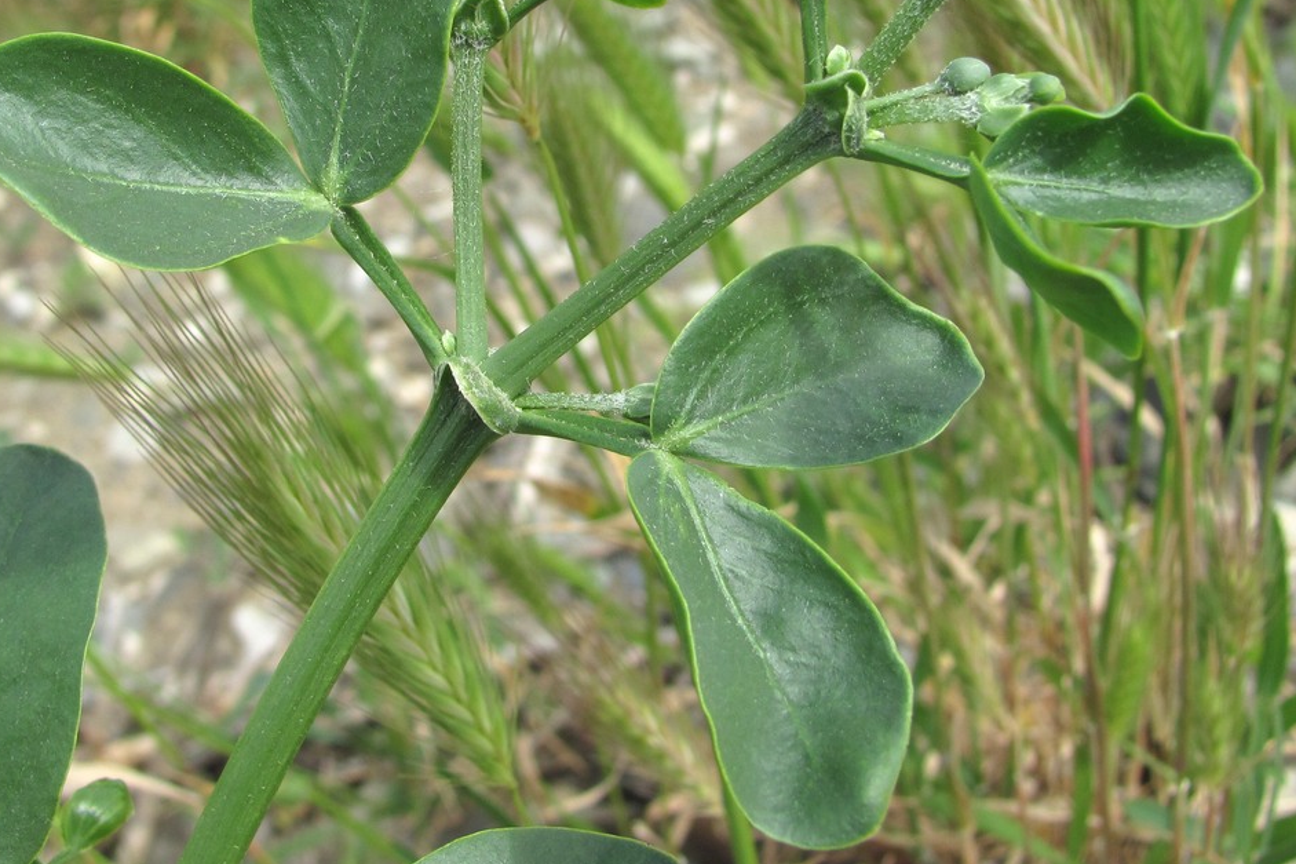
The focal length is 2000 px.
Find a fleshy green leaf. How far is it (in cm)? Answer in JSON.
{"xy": [123, 150], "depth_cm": 17.3}
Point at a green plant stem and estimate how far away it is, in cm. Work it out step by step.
Pixel: (667, 248)
Endpoints: (493, 381), (835, 116)
Size in pixels = sqrt((835 - 493)**2 + (381 - 116)**2) = 433 px
Physical size ~ 3.6 cm
Distance = focal length * physical size / size in pixels = 2000 * 3.6 / 433 = 16.6 cm
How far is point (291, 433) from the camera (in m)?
0.248
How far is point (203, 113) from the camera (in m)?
0.175
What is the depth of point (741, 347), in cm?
17.5
